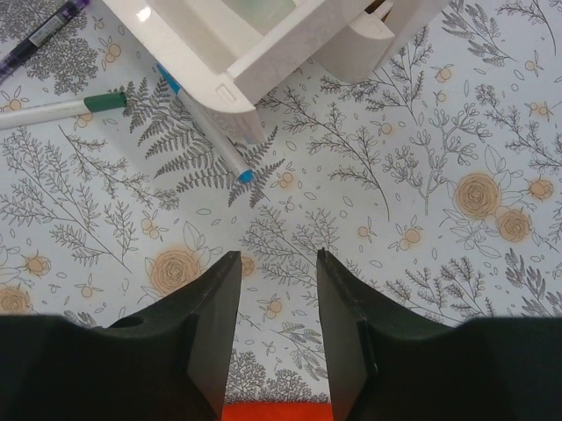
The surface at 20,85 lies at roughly 28.8 cm from the camera.
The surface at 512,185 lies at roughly 29.3 cm from the camera.
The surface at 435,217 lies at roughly 29.2 cm from the camera.
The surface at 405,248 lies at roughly 29.2 cm from the camera.
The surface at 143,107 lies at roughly 29.0 cm from the camera.
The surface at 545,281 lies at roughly 29.3 cm from the camera.
